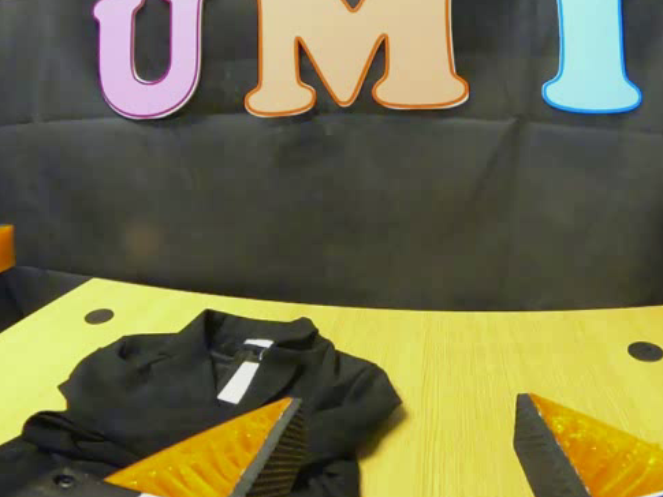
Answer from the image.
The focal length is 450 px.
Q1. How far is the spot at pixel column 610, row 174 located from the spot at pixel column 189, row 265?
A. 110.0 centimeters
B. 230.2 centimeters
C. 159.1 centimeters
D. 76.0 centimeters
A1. D

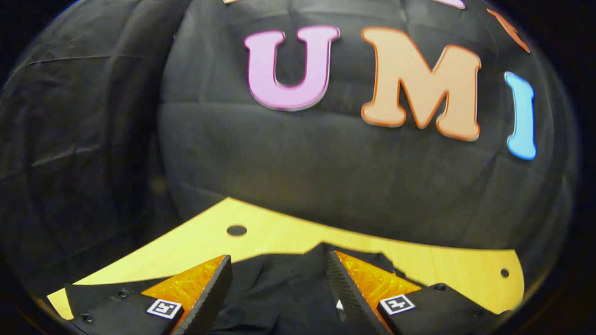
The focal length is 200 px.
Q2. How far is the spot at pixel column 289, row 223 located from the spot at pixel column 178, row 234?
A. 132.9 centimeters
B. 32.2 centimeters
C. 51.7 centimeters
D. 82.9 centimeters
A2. B

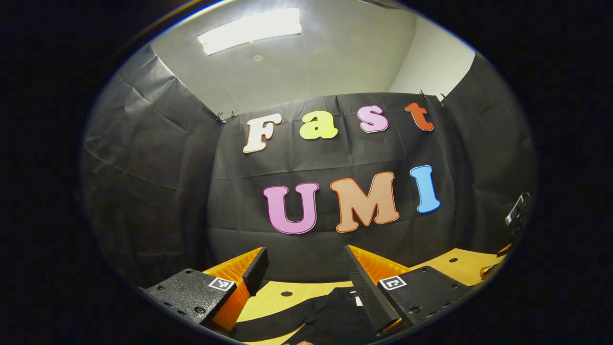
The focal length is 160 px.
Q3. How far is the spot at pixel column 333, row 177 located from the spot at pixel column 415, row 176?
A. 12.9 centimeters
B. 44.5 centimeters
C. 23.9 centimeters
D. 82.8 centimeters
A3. B

